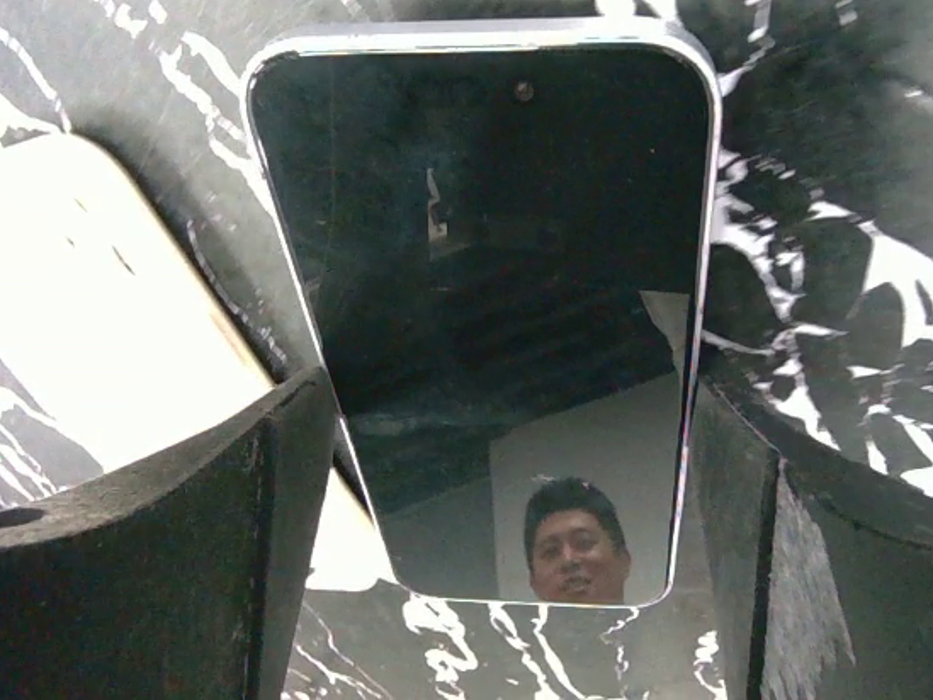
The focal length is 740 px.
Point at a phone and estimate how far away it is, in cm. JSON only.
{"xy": [485, 311], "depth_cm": 13.0}
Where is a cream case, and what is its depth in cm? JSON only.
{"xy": [68, 294], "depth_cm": 19.6}
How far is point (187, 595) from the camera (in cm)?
8.4
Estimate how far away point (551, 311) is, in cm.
12.9
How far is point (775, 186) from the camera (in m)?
0.12
